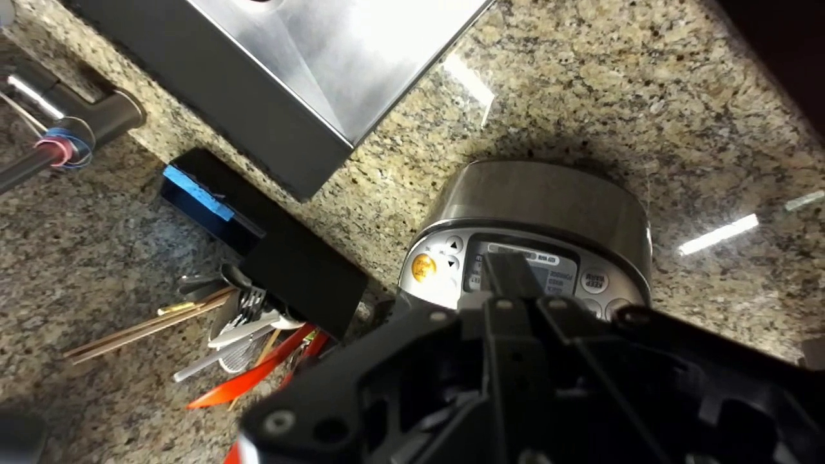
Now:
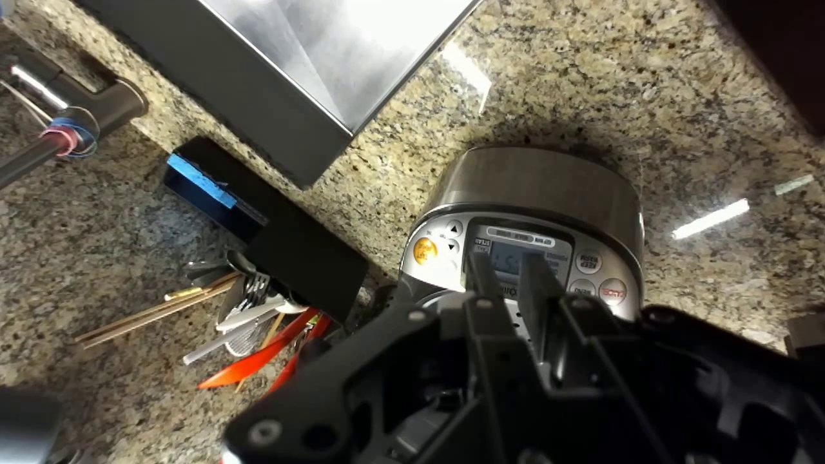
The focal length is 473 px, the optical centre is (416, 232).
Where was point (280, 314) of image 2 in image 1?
[275, 330]
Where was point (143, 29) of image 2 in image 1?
[142, 40]
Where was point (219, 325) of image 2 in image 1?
[212, 341]
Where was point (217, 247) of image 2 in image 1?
[213, 260]
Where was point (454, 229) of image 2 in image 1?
[453, 245]
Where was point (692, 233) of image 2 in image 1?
[701, 251]
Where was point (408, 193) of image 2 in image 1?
[408, 207]
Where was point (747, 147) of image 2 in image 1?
[759, 163]
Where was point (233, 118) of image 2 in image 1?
[232, 130]
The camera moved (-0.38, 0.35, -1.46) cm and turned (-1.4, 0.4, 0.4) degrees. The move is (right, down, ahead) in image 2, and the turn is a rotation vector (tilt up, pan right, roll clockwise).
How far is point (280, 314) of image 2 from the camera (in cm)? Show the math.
In image 1: (275, 330)
Lens distortion: small
With the camera's turn undone = (275, 330) rotated by (1.4, -0.4, -0.4) degrees = (273, 319)
Disparity in x = 273 - 280 = -7 px, too small to triangulate
Estimated depth ~ 59.8 cm
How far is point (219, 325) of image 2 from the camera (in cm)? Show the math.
In image 1: (212, 341)
Lens distortion: small
With the camera's turn undone = (212, 341) rotated by (1.4, -0.4, -0.4) degrees = (210, 331)
Disparity in x = 210 - 219 = -9 px, too small to triangulate
Estimated depth ~ 48.2 cm
